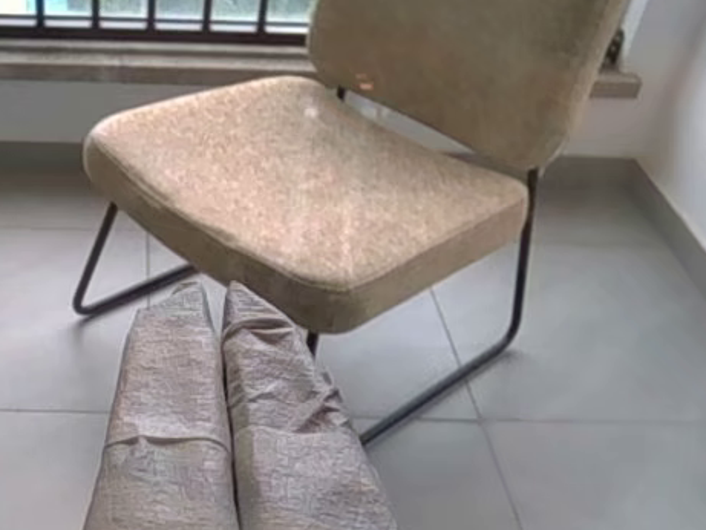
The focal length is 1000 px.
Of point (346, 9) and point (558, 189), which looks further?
point (558, 189)

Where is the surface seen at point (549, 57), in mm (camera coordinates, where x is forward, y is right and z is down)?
(1661, 285, -306)

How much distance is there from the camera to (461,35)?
5.794 feet

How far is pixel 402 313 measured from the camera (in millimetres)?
2001

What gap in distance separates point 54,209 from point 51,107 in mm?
232

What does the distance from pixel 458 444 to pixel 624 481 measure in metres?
0.27

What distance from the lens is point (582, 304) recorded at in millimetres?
2091

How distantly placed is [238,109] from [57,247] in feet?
1.68

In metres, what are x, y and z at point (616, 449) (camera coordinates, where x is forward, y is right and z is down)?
(1.785, 0.434, 0.319)

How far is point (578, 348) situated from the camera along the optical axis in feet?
6.50

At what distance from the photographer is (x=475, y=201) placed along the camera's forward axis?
1.66m

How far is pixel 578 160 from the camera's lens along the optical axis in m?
2.50

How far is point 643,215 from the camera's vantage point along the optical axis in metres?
2.34

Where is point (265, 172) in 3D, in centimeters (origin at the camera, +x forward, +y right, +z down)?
(166.7, -14.5, -14.6)

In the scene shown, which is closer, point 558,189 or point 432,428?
point 432,428

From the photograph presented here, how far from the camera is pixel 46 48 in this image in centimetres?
215.2

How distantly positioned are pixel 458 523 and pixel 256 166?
26.00 inches

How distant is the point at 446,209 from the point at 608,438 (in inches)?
20.16

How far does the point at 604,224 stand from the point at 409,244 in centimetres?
89.8

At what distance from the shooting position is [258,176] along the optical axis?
5.397 ft
